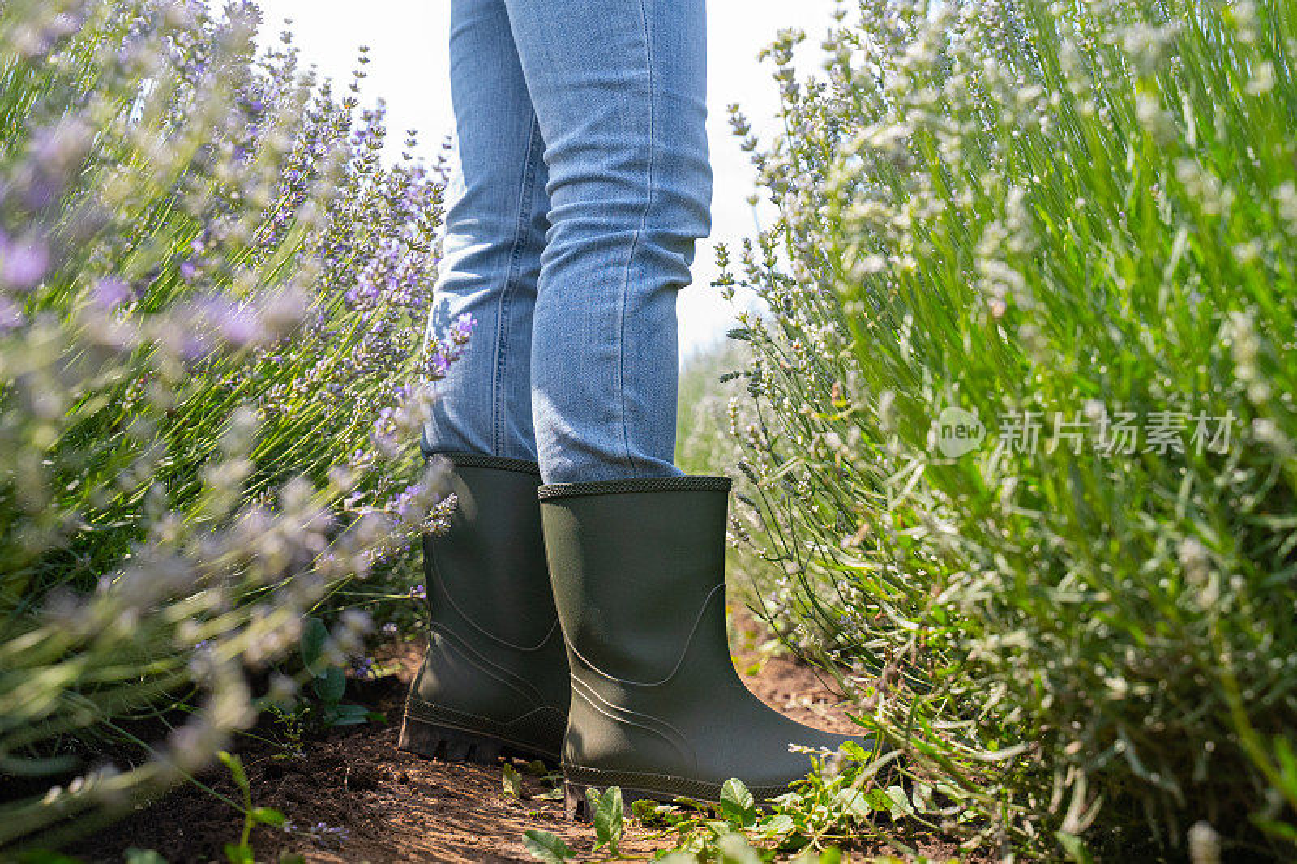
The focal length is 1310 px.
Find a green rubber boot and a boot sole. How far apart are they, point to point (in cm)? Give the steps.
Green rubber boot: pixel (659, 645), depth ≈ 109.2 cm
Boot sole: pixel (657, 796), depth ≈ 108.6 cm
Offset across the image ≈ 12.4 cm
Depth offset = 109.2 − 108.6 = 0.6 cm
Total distance = √(offset across the image² + depth offset²) = √(12.4² + 0.6²) = 12.4 cm
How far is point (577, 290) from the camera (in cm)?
108.6
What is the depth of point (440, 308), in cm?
128.3
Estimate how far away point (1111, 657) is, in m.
0.730
